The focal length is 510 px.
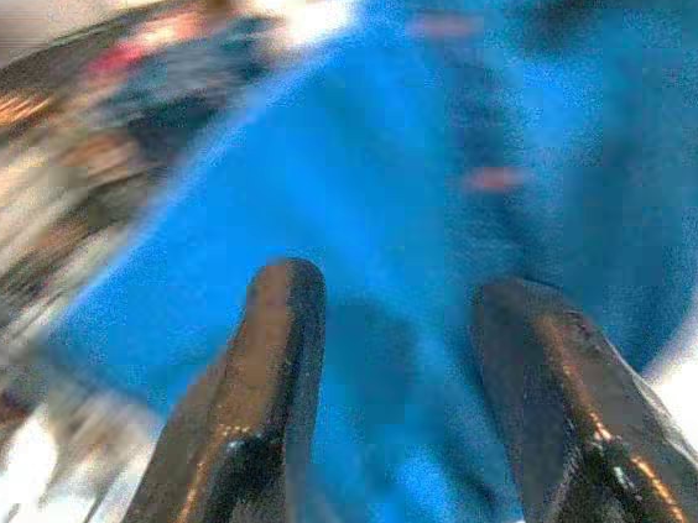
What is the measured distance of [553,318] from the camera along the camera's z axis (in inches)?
2.85

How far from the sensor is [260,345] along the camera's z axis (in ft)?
0.221

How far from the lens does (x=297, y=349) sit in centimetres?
6.8

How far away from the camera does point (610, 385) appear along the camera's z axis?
0.061 metres

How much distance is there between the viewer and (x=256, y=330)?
0.228 ft

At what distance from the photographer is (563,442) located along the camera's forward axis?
0.060m

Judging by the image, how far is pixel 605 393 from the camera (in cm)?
6.0

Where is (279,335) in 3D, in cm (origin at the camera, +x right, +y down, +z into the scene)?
(-1.0, 1.0, 6.9)

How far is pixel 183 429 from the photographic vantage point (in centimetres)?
5.9

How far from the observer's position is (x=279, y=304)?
77 mm

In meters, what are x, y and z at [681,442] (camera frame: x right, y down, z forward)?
(0.039, 0.021, 0.057)

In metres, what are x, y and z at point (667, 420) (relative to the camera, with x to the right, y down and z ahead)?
(0.038, 0.019, 0.058)
